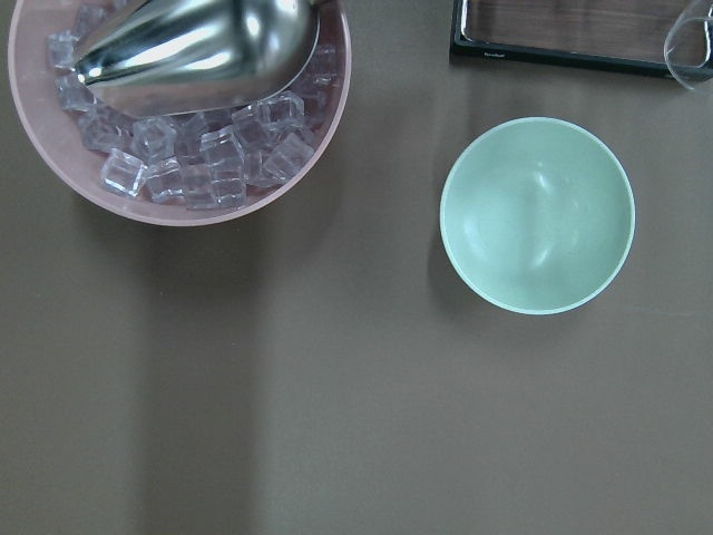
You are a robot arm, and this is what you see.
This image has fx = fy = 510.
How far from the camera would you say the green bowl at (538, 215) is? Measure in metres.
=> 0.402 m
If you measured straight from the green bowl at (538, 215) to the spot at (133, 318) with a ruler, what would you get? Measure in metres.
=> 0.323 m
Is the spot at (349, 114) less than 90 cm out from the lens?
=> yes
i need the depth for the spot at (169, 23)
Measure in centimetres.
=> 29.7 cm
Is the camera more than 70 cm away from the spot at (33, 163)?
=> no
